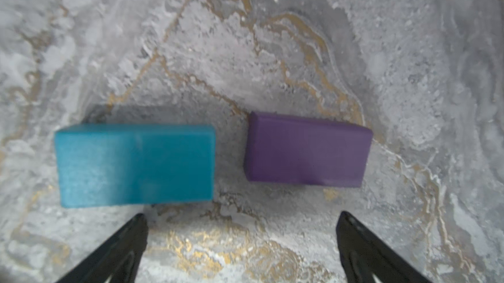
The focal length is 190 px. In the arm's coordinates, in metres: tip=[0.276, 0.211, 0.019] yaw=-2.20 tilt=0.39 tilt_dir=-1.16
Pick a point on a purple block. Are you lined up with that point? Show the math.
Purple block: at (297, 150)
Where the gripper would land: (241, 208)
Error right in the picture ≈ 0.024 m
Error up in the picture ≈ 0.035 m
Picture right, in the arm's axes = (cos(yaw), sin(yaw)) = (cos(-2.20), sin(-2.20)) = (-0.589, -0.808)
Picture up, in the arm's axes = (-sin(yaw), cos(yaw)) = (0.808, -0.589)
Move = error right × picture right + error up × picture up = 0.024 × (-0.589, -0.808) + 0.035 × (0.808, -0.589) = (0.014, -0.040) m
Goal = tip + move = (0.276, 0.211) + (0.014, -0.040) = (0.290, 0.171) m
Distance to move = √(0.014² + (-0.040)²) = 0.042 m
Lined up (within 0.02 m)? 0.042 ≥ 0.02, so no
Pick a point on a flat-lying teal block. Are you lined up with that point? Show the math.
Flat-lying teal block: at (121, 164)
Where the gripper would land: (241, 208)
Error right in the picture ≈ -0.052 m
Error up in the picture ≈ 0.034 m
Picture right, in the arm's axes = (cos(yaw), sin(yaw)) = (cos(-2.20), sin(-2.20)) = (-0.589, -0.808)
Picture up, in the arm's axes = (-sin(yaw), cos(yaw)) = (0.808, -0.589)
Move = error right × picture right + error up × picture up = -0.052 × (-0.589, -0.808) + 0.034 × (0.808, -0.589) = (0.058, 0.022) m
Goal = tip + move = (0.276, 0.211) + (0.058, 0.022) = (0.334, 0.233) m
Distance to move = √(0.058² + 0.022²) = 0.062 m
Lined up (within 0.02 m)? 0.062 ≥ 0.02, so no
